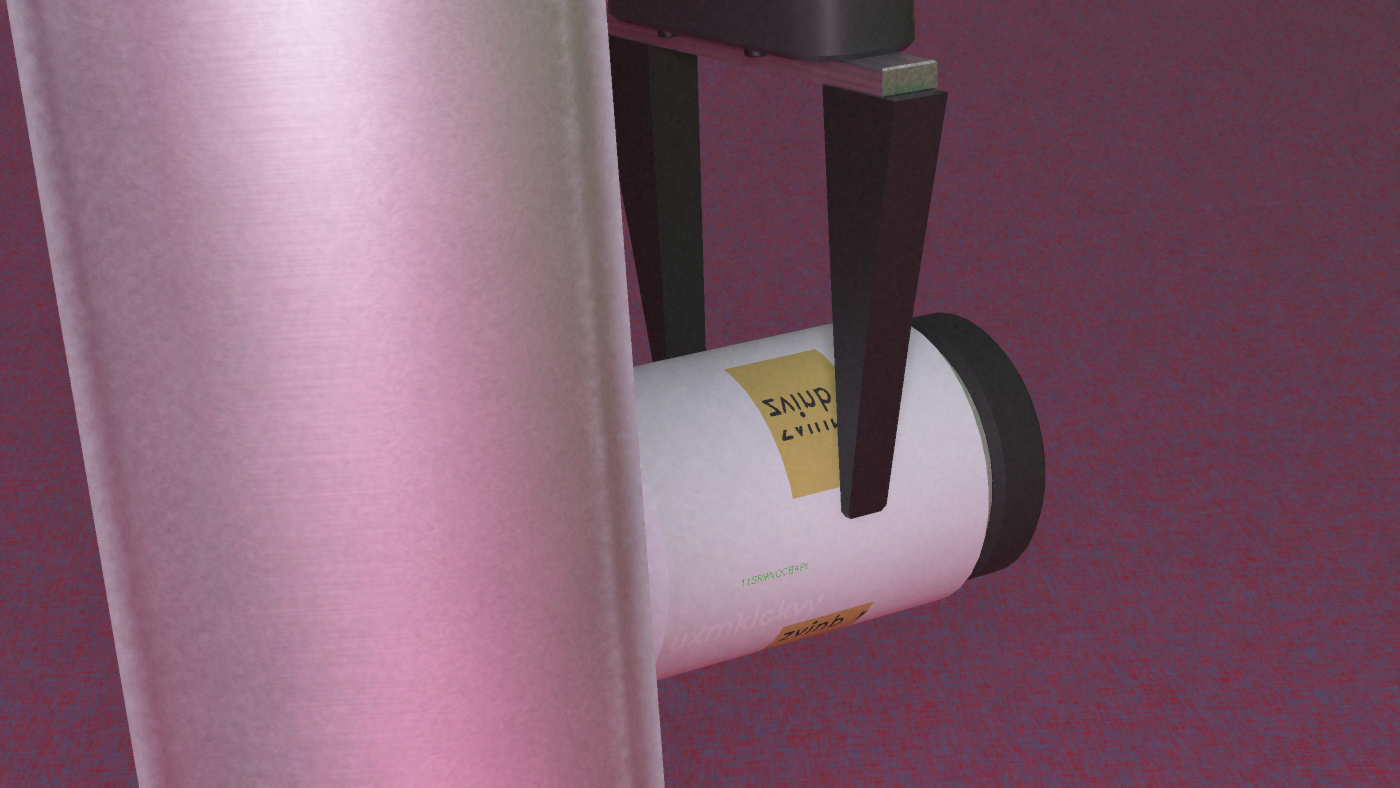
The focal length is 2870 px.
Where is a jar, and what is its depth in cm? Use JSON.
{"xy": [778, 498], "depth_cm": 60.4}
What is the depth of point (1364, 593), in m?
1.459
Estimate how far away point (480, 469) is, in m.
0.266
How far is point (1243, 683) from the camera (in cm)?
135.2
